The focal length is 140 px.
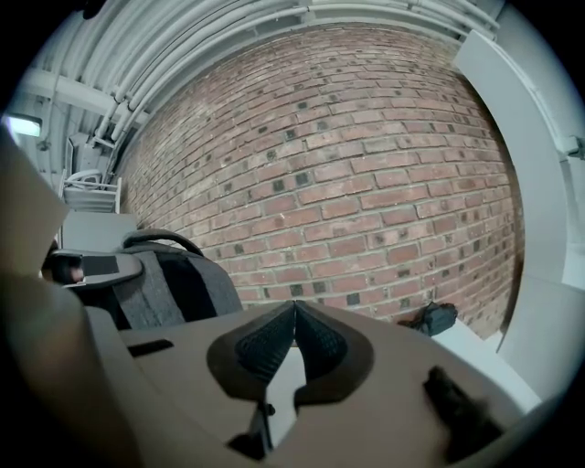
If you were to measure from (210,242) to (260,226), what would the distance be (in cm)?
24.3

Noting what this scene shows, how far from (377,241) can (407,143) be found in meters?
0.349

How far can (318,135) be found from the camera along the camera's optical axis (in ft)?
1.306

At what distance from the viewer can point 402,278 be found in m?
0.363

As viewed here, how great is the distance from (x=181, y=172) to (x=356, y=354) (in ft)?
2.831

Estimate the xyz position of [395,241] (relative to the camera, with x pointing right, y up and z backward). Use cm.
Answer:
(30.4, -2.2, -36.5)

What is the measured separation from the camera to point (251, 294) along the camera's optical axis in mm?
479

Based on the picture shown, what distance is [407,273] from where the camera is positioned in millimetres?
359

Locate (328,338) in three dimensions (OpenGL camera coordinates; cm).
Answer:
(1.9, -5.9, -6.6)

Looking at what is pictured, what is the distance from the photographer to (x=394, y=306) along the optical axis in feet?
1.214

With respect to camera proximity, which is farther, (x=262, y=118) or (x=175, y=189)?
(x=175, y=189)

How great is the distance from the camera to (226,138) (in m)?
0.477

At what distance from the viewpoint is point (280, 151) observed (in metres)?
0.430

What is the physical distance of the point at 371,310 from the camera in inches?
15.27

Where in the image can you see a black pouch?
[437,317]

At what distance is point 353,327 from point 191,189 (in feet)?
2.407
